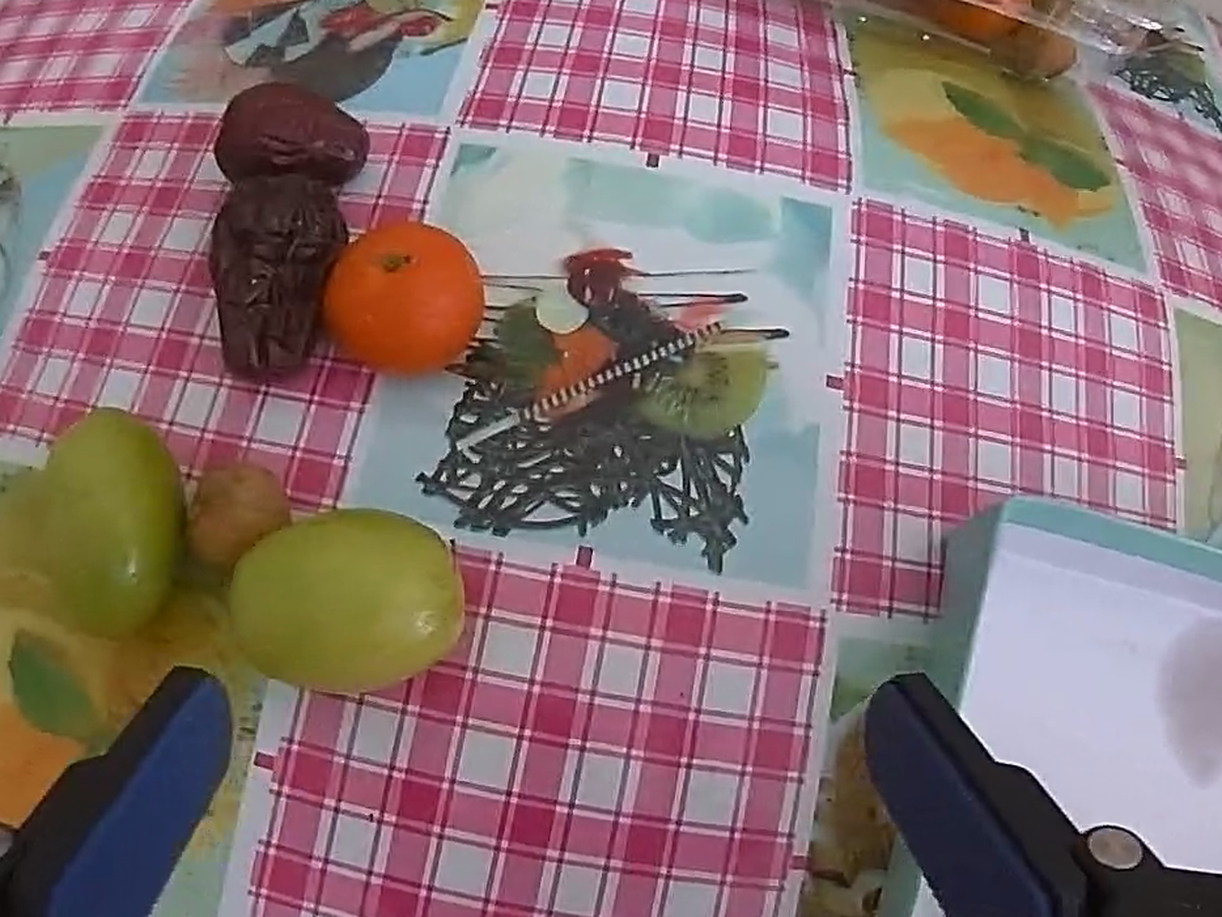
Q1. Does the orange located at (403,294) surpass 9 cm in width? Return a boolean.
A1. false

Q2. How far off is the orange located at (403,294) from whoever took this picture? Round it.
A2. 18 cm

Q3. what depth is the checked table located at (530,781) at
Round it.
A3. 17 cm

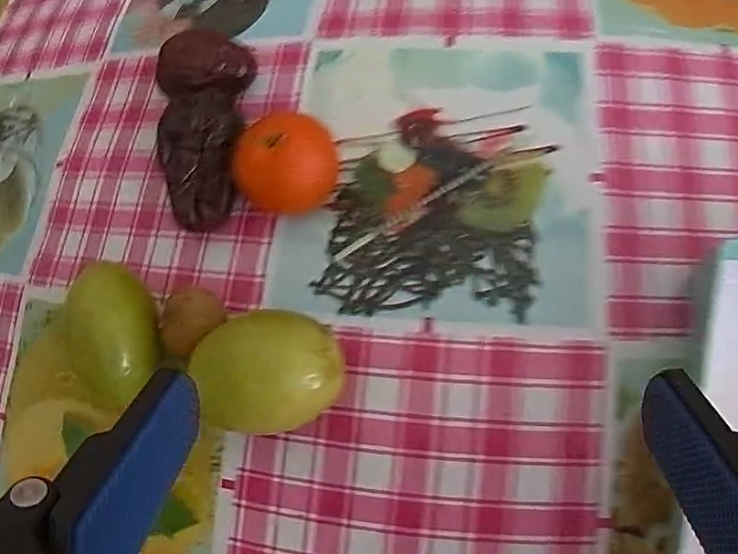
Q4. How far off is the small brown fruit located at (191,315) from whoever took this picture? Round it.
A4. 18 cm

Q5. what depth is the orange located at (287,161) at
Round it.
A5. 19 cm

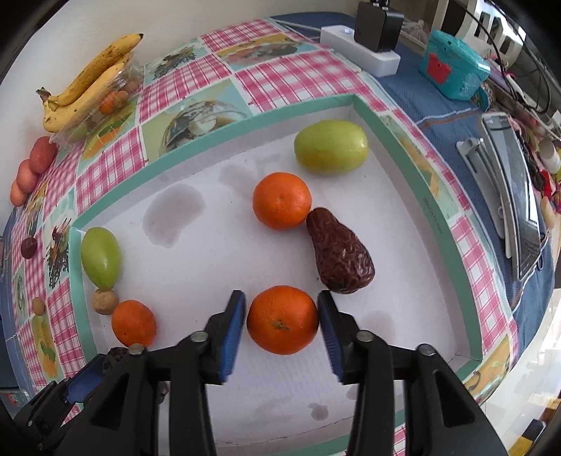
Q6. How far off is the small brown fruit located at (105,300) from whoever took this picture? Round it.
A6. 13 cm

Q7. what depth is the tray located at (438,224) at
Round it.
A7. 12 cm

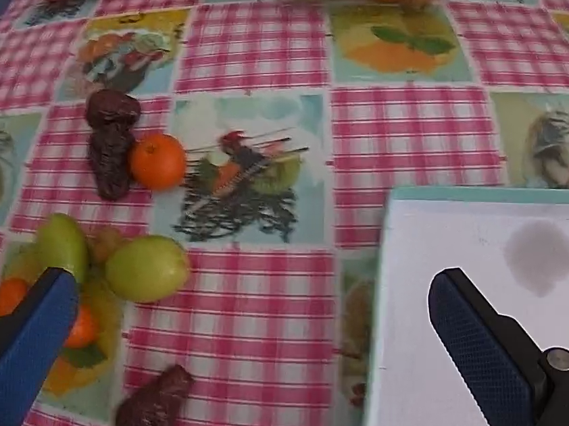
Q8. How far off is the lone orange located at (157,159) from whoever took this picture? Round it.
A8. 27 cm

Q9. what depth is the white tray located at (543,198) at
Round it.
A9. 21 cm

